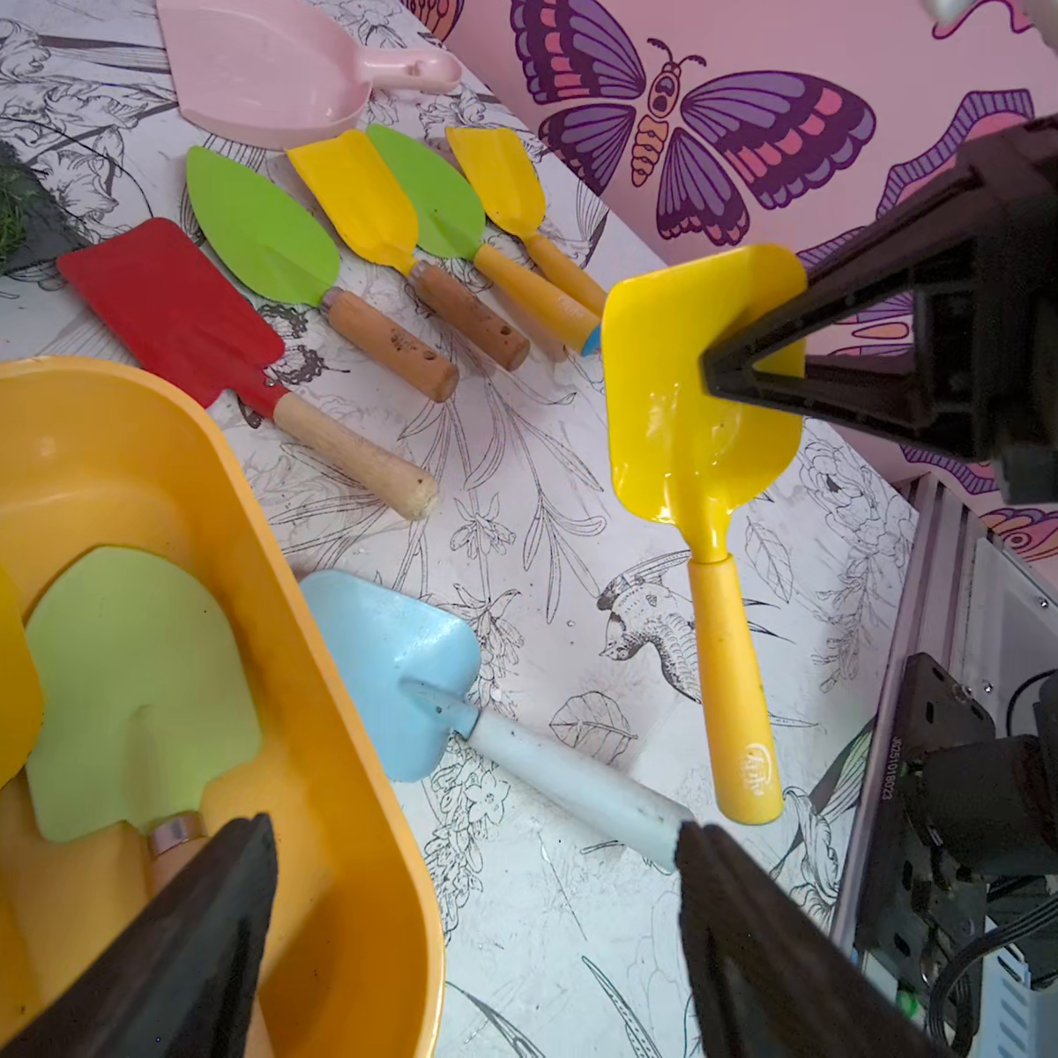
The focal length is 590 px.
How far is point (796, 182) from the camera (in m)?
0.476
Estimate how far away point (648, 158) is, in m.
0.531
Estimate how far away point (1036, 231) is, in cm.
13.1
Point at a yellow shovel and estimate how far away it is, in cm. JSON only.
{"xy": [704, 453], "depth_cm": 20.2}
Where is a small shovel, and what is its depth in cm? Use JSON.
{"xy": [274, 248], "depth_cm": 33.5}
